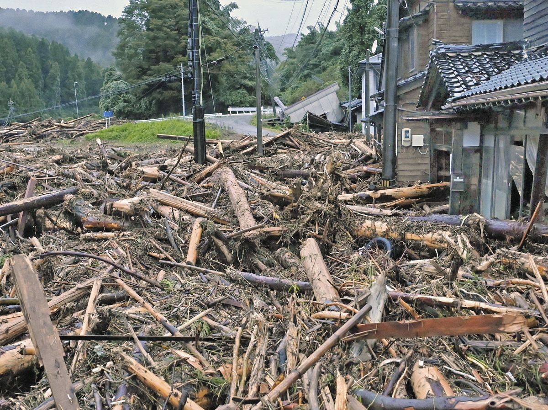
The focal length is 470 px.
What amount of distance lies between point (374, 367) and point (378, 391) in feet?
0.90

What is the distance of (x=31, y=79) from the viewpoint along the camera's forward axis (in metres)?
75.2

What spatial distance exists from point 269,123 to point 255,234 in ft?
93.2

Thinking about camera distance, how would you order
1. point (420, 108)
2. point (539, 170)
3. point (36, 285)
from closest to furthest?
point (36, 285)
point (539, 170)
point (420, 108)

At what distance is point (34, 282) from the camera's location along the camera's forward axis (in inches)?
120

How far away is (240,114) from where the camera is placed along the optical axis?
39.6 metres

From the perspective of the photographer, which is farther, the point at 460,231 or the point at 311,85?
the point at 311,85

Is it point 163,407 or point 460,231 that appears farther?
point 460,231

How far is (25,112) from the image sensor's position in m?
61.2

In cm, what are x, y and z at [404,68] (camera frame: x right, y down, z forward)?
(461, -481, 1644)

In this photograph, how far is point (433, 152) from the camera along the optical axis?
13070 mm

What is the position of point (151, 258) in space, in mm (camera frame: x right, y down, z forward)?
(-1857, 812, 7098)

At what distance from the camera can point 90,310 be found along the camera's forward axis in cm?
495

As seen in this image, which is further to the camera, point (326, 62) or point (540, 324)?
point (326, 62)

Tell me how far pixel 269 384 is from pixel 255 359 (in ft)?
0.96

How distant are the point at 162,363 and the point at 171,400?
1.48 feet

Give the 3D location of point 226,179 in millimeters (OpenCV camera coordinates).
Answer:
(-1040, -553, 10273)

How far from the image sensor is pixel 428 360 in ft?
12.9

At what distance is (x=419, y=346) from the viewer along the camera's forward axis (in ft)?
13.6

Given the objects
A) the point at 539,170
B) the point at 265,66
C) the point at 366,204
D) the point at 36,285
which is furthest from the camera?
the point at 265,66

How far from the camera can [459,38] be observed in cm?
1442

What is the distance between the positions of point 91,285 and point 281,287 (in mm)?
2268

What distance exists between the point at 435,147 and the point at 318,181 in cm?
629
